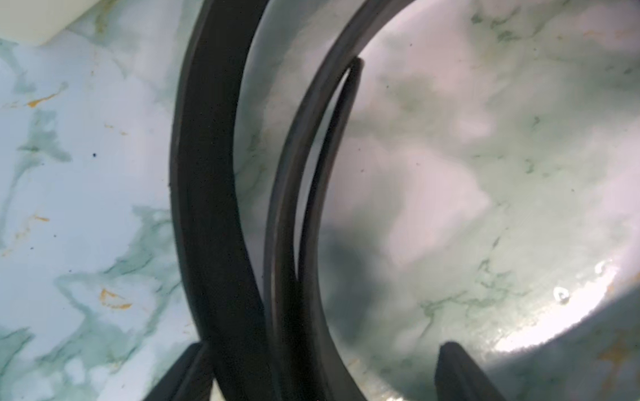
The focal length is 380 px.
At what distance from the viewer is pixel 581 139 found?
0.389 ft

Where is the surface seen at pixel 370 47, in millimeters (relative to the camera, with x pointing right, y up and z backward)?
(17, 47, -120)

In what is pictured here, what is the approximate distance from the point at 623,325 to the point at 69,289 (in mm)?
185

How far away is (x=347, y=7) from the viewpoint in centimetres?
11.9

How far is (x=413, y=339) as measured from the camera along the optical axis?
0.429 feet

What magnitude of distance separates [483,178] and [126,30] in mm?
130

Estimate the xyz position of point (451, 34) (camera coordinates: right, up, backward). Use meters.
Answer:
(0.042, 0.050, -0.117)

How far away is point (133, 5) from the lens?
0.124 m

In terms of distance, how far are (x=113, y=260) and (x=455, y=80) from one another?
13.1 centimetres

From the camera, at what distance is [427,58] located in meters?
0.119

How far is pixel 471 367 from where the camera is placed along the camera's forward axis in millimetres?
84

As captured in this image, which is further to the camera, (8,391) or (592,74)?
(8,391)

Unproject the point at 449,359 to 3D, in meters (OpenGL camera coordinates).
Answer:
(0.028, -0.032, -0.088)

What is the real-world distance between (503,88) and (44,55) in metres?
0.158

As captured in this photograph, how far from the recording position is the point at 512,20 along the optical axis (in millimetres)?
115

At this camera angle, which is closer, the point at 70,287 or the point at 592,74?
the point at 592,74

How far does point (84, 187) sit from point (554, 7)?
16.7 centimetres

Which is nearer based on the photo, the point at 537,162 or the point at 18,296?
the point at 537,162

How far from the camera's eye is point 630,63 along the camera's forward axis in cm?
11.4

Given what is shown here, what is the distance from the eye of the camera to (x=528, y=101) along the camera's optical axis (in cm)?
11.8
